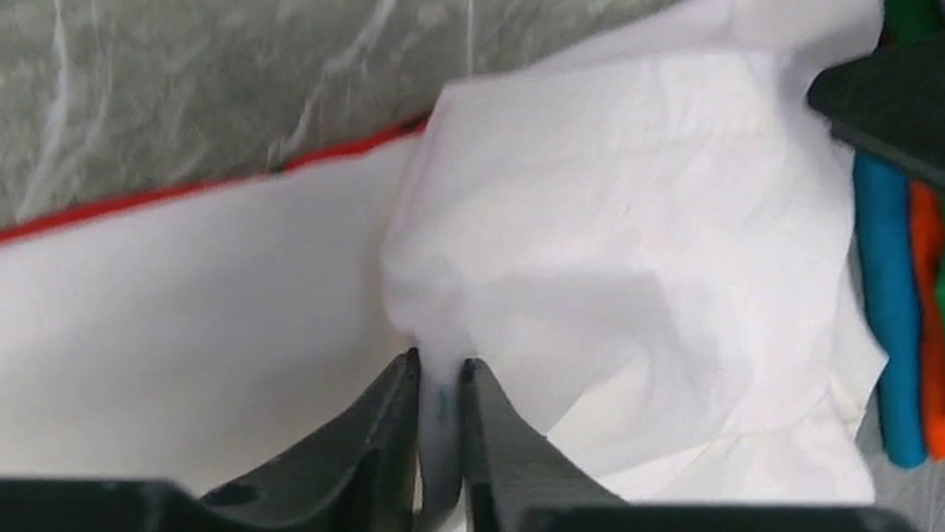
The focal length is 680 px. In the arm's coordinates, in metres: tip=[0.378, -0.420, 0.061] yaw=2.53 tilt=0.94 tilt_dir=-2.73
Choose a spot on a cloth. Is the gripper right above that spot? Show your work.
Cloth: at (619, 226)
Going straight down, the gripper lands at: (378, 348)
Gap right in the image ≈ 0.072 m
Gap up in the image ≈ 0.031 m
Image right, in the arm's axes = (cos(yaw), sin(yaw)) = (cos(2.53), sin(2.53)) = (-0.819, 0.574)
Image up, in the arm's axes = (-sin(yaw), cos(yaw)) = (-0.574, -0.819)
Move = gap right × image right + gap up × image up = 0.072 × (-0.819, 0.574) + 0.031 × (-0.574, -0.819) = (-0.077, 0.016) m
Goal = tip + move = (0.378, -0.420) + (-0.077, 0.016) = (0.301, -0.404) m
Distance to move = √((-0.077)² + 0.016²) = 0.079 m
Lined up (within 0.02 m)? 0.079 ≥ 0.02, so no
